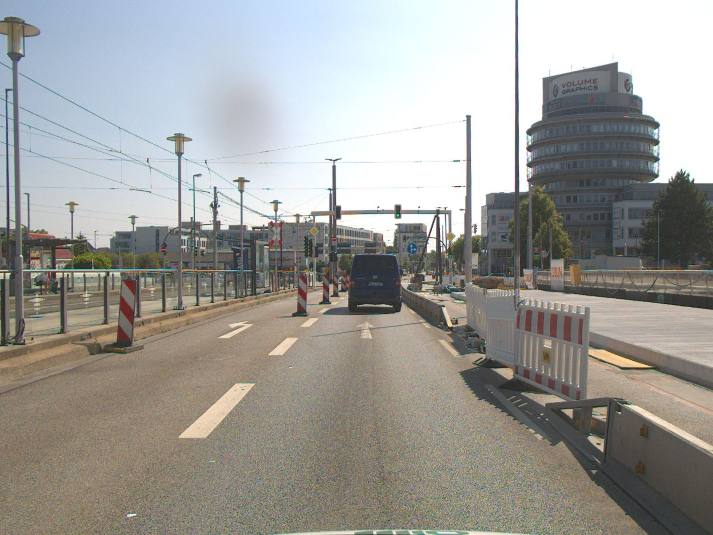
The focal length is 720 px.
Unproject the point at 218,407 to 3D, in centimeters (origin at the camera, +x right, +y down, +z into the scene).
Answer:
(-149, 144, 783)

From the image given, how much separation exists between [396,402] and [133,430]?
2.85 metres

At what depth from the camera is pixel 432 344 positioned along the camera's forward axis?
558 inches

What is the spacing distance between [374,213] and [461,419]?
49.4 meters

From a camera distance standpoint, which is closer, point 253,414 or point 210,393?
point 253,414

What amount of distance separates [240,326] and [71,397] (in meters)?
9.83

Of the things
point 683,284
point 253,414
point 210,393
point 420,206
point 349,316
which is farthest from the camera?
point 420,206

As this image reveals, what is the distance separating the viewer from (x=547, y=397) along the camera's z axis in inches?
334

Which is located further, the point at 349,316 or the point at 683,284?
the point at 683,284

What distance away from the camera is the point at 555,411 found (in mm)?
7355

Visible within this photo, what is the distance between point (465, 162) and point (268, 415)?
116 ft

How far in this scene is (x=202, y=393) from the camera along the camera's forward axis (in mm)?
8597

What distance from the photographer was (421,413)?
7.46 metres

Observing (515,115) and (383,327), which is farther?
(515,115)

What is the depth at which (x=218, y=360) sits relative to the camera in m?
11.7

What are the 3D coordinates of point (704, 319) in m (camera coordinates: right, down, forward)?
(8.29, 1.19, 16.93)

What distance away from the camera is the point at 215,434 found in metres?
6.73

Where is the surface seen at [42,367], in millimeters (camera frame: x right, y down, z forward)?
(-4416, 1337, 10234)

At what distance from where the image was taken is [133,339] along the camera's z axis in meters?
14.4

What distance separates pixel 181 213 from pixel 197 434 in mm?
13795

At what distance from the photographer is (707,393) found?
362 inches

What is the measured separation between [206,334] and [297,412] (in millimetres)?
8917

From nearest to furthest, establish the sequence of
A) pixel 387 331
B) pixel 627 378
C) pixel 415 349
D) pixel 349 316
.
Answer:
1. pixel 627 378
2. pixel 415 349
3. pixel 387 331
4. pixel 349 316
